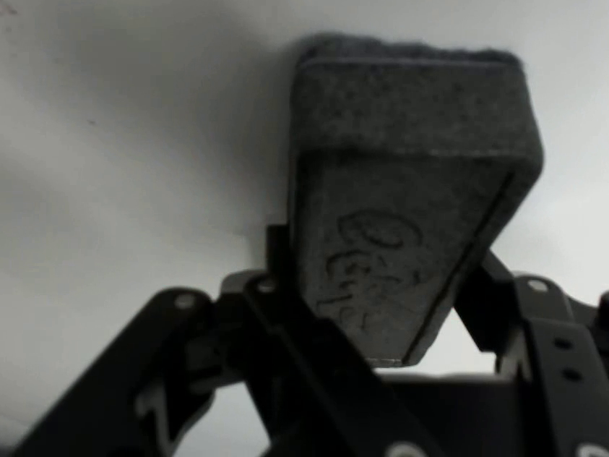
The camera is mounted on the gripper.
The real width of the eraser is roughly 47 mm.
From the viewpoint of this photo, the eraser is 102 mm away.
